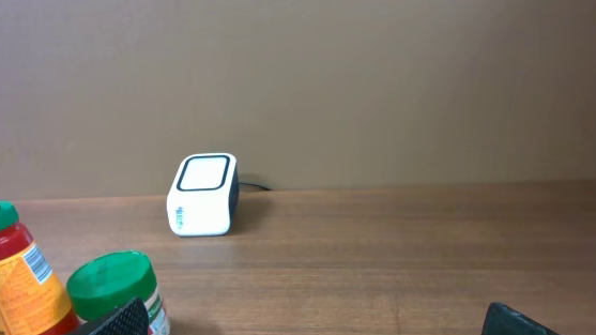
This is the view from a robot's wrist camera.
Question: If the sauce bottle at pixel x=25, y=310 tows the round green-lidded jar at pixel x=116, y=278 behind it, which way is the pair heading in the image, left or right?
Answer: left

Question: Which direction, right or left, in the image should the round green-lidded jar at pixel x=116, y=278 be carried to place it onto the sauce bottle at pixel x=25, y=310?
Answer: left

